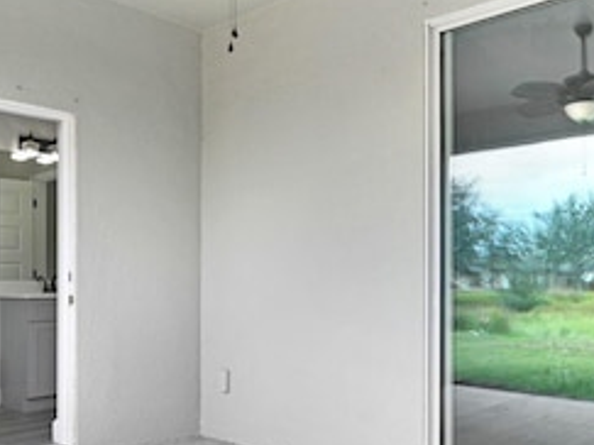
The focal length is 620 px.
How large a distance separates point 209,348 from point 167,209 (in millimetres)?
992

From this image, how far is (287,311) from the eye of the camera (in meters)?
3.88

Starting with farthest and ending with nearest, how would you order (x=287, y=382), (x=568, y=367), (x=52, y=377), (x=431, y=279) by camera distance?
1. (x=52, y=377)
2. (x=287, y=382)
3. (x=431, y=279)
4. (x=568, y=367)

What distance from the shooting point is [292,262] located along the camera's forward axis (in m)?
3.87

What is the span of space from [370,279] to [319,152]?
0.85 metres

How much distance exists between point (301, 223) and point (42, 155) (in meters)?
2.96

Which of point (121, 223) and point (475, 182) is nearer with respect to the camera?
point (475, 182)

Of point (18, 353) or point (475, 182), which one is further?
point (18, 353)

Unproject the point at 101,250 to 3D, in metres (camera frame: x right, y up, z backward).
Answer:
(-1.16, -0.19, -4.09)

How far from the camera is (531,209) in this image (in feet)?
9.27

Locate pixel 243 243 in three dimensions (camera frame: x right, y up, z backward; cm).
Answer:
(-31, -15, -423)

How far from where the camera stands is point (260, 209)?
13.5 feet

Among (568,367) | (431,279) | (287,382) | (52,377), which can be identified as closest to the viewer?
(568,367)

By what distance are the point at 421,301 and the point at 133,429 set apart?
212 cm

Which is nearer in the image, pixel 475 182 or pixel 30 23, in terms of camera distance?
pixel 475 182

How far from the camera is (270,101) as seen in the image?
4117 mm

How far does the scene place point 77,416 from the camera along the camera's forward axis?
3.89 meters

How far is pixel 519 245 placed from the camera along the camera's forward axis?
2871 mm

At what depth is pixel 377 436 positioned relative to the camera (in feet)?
10.8

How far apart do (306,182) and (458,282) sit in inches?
46.0

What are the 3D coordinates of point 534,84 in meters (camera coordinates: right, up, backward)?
(1.14, 0.65, -2.85)

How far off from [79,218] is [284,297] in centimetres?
131

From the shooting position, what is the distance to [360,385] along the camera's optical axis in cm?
341
